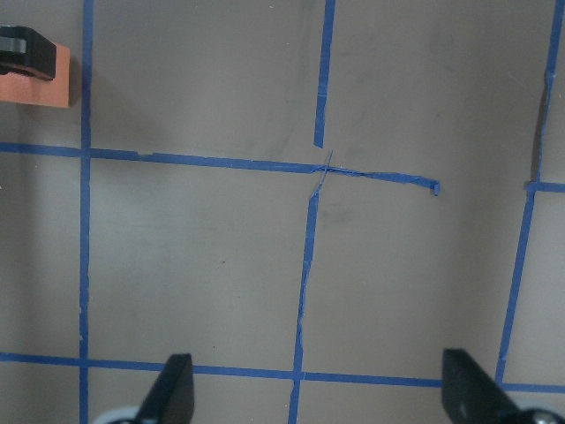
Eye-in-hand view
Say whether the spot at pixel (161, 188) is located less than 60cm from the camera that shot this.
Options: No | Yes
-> Yes
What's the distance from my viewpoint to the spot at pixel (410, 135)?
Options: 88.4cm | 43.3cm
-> 43.3cm
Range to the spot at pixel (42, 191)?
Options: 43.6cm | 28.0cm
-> 43.6cm
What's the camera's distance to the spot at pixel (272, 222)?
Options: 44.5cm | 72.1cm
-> 44.5cm
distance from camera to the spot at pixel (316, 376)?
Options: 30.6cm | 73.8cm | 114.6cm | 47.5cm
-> 47.5cm
